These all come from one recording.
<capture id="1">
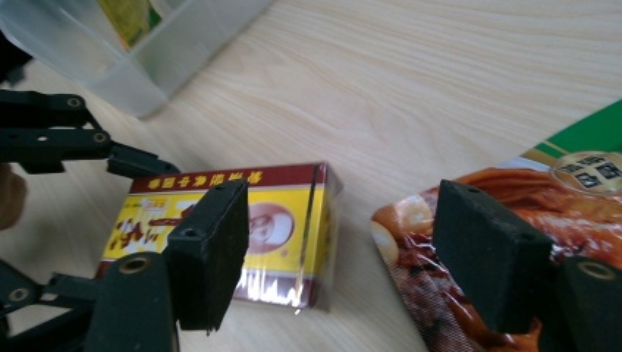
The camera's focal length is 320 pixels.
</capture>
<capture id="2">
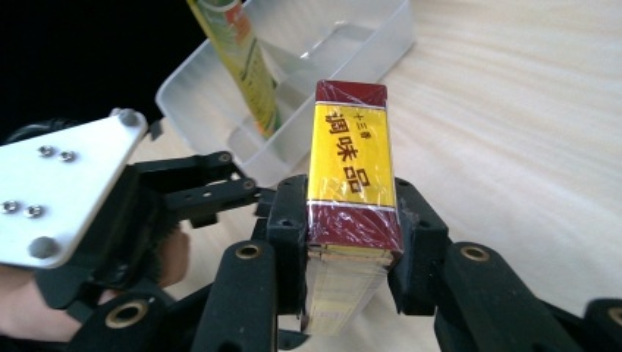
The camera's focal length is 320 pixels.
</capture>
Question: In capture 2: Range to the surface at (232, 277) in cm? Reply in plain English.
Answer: Close to 6.1 centimeters.

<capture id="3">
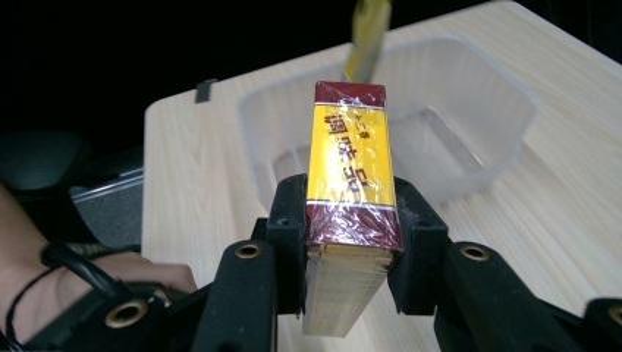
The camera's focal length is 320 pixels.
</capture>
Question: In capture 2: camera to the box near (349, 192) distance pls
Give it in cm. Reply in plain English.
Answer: Roughly 8.2 centimeters from the viewpoint.

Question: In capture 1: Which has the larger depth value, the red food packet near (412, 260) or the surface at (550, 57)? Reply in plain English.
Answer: It would be the surface at (550, 57).

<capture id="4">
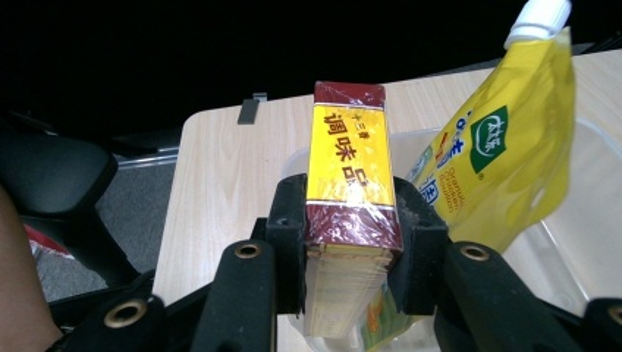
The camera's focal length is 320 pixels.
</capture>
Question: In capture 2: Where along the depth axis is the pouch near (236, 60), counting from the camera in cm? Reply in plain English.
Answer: That's 23.6 centimeters.

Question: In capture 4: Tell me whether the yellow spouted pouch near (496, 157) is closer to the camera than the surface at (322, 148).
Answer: no

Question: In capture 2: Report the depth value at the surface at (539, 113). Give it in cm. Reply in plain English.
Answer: 21.6 centimeters or so.

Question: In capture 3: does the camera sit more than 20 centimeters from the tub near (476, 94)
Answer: yes

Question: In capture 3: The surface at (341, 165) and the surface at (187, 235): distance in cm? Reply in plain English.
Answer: Roughly 28.3 centimeters.

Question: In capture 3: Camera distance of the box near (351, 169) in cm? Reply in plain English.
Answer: Roughly 8.6 centimeters from the viewpoint.

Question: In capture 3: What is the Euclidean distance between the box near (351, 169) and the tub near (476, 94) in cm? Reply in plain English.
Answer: About 29.1 centimeters, straight-line.

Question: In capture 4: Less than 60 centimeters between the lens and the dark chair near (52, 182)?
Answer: yes

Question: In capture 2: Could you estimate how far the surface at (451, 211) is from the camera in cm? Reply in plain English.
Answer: Around 21.1 centimeters.

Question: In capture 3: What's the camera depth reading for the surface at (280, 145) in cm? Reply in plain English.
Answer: Close to 36.8 centimeters.

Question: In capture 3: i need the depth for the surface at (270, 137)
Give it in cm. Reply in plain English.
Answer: The camera is 35.4 centimeters from the surface at (270, 137).

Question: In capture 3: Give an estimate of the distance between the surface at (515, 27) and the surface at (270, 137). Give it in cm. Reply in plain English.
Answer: Approximately 40.8 centimeters.

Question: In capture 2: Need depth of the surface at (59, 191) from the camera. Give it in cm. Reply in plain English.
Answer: I'd say 11.7 centimeters.

